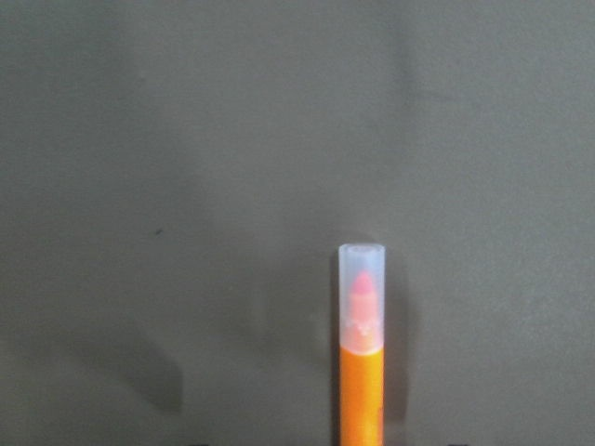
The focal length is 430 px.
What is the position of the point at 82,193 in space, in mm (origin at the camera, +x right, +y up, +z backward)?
(-79, 12, -157)

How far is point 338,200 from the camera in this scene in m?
0.154

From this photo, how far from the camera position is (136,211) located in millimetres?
158

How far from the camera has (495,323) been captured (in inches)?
6.30

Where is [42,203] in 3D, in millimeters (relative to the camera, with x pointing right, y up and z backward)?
(-94, 8, -159)

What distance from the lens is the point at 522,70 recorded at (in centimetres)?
14.3

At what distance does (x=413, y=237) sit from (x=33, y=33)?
150 millimetres

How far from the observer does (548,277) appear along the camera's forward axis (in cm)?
15.6

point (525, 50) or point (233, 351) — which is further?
point (233, 351)

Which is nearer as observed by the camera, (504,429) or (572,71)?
(572,71)

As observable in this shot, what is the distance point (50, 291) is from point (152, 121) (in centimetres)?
7.7

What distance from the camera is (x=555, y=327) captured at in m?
0.159

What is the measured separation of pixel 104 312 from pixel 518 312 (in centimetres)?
15.5

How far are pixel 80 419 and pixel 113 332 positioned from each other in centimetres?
4.2

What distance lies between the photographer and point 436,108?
0.147 meters

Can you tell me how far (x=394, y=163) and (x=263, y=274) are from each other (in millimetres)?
62

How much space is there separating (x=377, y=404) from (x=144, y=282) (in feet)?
0.320

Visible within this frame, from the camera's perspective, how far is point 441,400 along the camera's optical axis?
167 mm

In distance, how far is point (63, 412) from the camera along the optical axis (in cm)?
17.5

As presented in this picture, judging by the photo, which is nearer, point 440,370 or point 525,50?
point 525,50

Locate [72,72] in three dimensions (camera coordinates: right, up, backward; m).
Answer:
(-0.078, 0.053, -0.150)
